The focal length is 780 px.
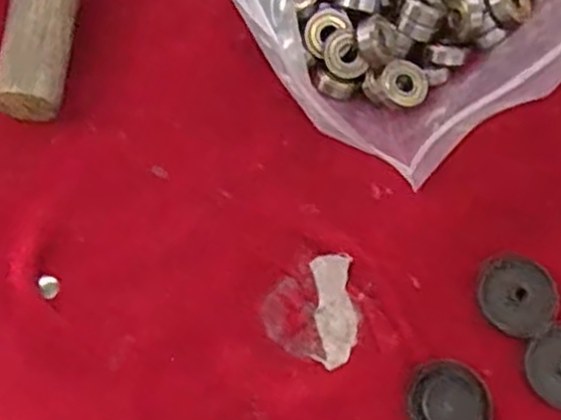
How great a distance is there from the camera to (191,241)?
0.335m

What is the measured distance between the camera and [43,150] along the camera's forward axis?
340mm

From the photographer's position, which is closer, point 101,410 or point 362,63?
point 101,410

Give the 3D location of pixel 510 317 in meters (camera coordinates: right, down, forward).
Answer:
(0.096, 0.045, 0.327)

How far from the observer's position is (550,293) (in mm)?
329

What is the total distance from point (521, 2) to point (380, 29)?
68mm

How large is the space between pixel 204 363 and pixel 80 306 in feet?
0.187

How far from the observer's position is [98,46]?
1.187 feet

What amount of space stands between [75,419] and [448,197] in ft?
0.591

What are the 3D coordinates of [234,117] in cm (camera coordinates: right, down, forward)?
(-2.1, -4.1, 35.0)

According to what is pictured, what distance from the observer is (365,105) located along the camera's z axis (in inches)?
13.81

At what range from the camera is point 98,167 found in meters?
0.343

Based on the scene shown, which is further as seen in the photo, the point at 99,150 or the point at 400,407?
the point at 99,150

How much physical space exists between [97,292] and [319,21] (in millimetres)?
152

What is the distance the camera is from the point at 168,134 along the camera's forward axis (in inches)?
13.76

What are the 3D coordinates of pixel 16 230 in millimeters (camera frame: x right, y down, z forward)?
(-111, 9, 326)

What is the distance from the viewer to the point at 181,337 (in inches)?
12.72

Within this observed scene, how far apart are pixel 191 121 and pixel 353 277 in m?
0.100

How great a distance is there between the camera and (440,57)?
351 mm
